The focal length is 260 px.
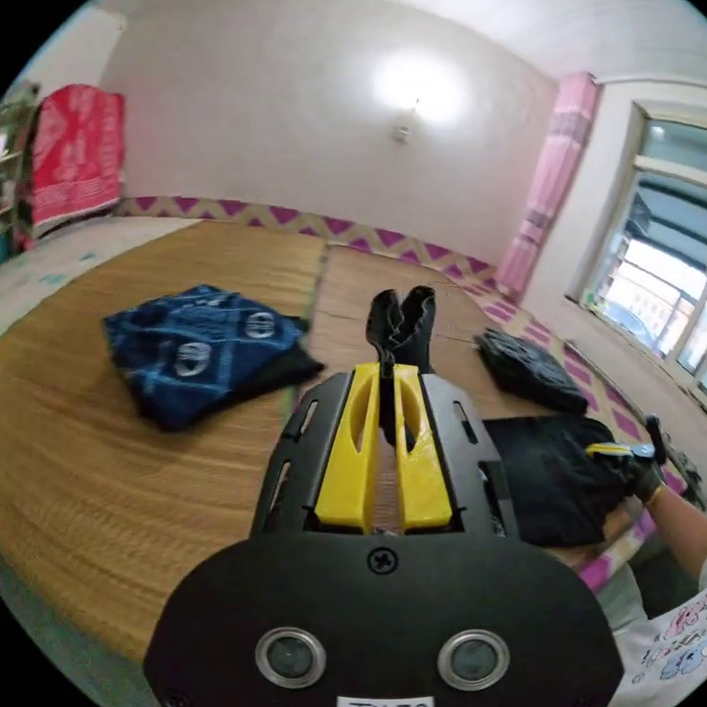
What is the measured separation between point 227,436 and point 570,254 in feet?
7.009

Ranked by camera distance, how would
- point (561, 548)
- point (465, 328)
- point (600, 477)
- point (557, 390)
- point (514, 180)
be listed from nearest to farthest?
point (561, 548), point (600, 477), point (557, 390), point (465, 328), point (514, 180)

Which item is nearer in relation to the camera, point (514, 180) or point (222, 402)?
point (222, 402)

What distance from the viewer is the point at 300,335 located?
535 millimetres

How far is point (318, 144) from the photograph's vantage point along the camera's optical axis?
1.439 meters

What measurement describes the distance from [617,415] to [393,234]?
1.832 metres

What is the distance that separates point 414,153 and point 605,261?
156.4 centimetres

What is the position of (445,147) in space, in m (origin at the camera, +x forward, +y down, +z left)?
(1.439, -1.486, -0.593)

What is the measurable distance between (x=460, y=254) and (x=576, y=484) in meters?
1.960

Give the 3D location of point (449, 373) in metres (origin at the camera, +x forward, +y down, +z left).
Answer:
(0.692, 0.055, -0.269)

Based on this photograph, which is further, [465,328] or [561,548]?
[465,328]

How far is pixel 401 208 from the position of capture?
5.649 ft

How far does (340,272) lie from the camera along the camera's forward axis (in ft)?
3.935

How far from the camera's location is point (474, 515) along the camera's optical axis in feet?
0.179

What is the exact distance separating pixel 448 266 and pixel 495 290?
0.488 metres

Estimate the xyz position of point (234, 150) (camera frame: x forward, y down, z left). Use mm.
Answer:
(1406, -1396, 882)

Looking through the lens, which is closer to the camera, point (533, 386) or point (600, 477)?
point (600, 477)

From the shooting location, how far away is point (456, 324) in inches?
39.97

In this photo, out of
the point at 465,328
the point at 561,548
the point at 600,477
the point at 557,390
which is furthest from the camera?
the point at 465,328

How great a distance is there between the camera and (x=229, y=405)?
0.408 meters

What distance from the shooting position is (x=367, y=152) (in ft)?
4.854

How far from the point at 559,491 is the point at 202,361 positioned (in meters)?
0.696

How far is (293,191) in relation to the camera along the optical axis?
63.47 inches
